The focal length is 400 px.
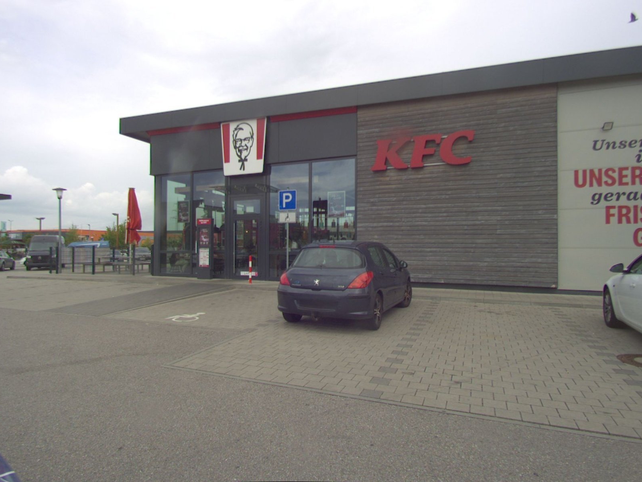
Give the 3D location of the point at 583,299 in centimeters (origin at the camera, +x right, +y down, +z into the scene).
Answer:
(620, 136, 1002)

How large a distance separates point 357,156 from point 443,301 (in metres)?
5.20

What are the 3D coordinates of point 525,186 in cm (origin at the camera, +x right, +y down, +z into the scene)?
(550, -142, 1127)

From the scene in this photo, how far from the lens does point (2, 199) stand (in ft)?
178

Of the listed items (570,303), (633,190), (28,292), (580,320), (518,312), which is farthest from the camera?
(28,292)

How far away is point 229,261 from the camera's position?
1470 centimetres

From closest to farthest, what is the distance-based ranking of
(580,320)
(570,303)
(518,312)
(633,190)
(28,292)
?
(580,320), (518,312), (570,303), (633,190), (28,292)

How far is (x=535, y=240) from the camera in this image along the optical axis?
439 inches

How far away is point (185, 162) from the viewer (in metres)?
15.5

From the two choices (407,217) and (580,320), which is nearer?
(580,320)

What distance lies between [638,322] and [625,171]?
20.1 feet

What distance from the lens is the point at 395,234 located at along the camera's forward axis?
12.5 metres

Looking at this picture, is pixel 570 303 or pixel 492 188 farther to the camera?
pixel 492 188

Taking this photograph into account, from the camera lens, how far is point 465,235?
1175 cm

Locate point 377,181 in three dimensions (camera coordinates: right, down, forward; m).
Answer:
(1.75, -1.81, 12.69)

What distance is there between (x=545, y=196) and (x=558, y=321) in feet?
15.1

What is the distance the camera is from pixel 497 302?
9.95 metres

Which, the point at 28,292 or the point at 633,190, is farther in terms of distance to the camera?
the point at 28,292

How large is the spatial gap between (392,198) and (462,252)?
256 cm

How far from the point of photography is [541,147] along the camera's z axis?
11.2 meters

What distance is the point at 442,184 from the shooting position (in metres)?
12.0

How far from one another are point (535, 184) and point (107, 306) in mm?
11364

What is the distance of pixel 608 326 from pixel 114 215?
52.2 metres
